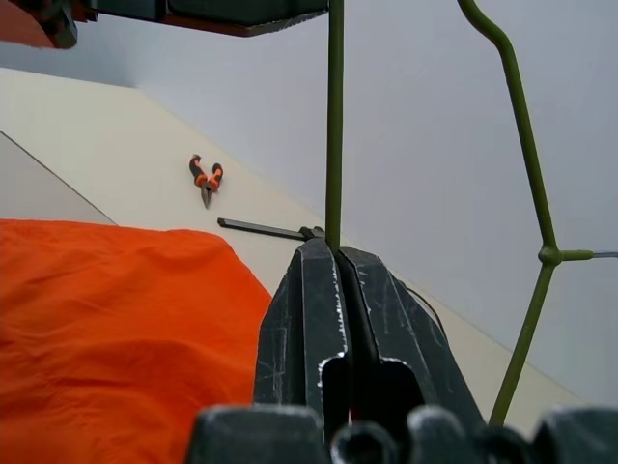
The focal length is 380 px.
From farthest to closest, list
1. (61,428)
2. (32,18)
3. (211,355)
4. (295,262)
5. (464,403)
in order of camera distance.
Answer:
(211,355) > (61,428) > (32,18) > (295,262) > (464,403)

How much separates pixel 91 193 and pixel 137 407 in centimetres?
28.8

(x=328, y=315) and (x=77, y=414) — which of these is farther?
(x=77, y=414)

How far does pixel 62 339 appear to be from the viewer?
0.829ft

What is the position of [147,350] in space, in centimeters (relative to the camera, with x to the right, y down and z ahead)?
(-11.3, 8.6, 27.2)

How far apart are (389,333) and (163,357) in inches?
9.92

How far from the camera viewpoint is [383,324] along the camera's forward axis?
0.211 ft

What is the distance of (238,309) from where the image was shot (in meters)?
0.372

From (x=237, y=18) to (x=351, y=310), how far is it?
0.115 metres

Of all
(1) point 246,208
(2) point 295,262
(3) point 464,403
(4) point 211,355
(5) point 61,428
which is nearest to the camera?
(3) point 464,403

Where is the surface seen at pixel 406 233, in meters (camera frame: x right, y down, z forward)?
(0.175, 0.007, 0.669)

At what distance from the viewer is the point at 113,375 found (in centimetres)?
24.8

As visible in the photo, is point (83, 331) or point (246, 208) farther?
point (246, 208)

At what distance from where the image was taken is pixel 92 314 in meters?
0.280

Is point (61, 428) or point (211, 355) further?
point (211, 355)

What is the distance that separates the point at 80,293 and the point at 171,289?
7.6cm

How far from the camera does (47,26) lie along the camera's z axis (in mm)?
137

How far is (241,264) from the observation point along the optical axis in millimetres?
441

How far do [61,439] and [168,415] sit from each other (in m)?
0.059

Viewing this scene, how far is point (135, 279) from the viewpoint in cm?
33.1

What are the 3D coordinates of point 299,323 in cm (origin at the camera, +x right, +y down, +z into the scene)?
(-0.1, 1.6, 6.6)

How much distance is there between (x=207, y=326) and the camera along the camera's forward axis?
32.8cm

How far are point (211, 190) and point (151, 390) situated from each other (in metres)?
0.373
